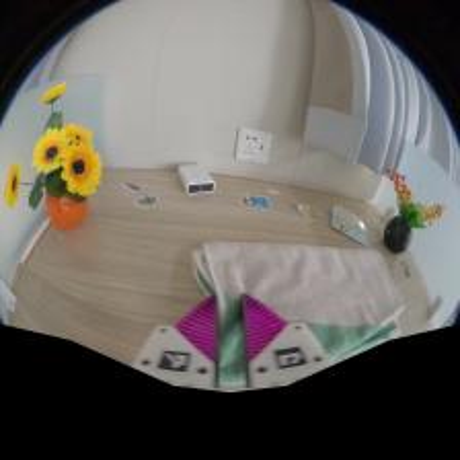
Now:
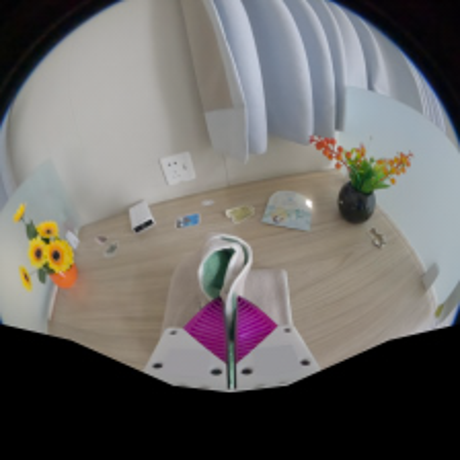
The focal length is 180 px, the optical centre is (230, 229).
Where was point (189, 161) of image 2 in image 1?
[269, 144]
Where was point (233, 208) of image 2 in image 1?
[302, 205]
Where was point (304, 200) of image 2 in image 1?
[358, 221]
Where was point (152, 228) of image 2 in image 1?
[210, 195]
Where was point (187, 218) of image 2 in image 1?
[255, 199]
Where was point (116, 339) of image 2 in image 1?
[142, 328]
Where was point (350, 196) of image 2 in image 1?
[397, 228]
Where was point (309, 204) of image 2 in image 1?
[362, 225]
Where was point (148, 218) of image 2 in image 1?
[210, 182]
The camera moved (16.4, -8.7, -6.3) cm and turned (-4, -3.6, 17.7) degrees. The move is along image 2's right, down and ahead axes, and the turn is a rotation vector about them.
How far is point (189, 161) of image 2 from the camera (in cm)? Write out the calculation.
Match in image 1: (269, 144)
Lens distortion: too large to triangulate
Depth ≈ 46.8 cm
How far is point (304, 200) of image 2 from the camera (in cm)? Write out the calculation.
Match in image 1: (358, 221)
Lens distortion: too large to triangulate
Depth ≈ 44.9 cm
